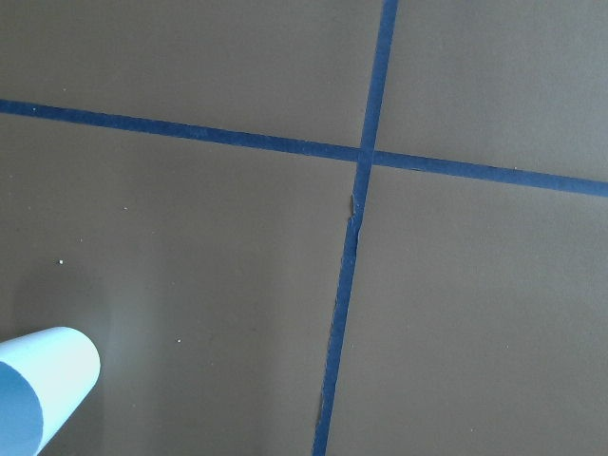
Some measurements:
[INFO] range to the spot at [172, 380]: 33.8 centimetres
[INFO] range to the spot at [70, 408]: 28.9 centimetres
[INFO] the spot at [116, 73] to the spot at [70, 408] dist: 23.4 centimetres
[INFO] distance camera to the spot at [116, 73]: 31.9 centimetres
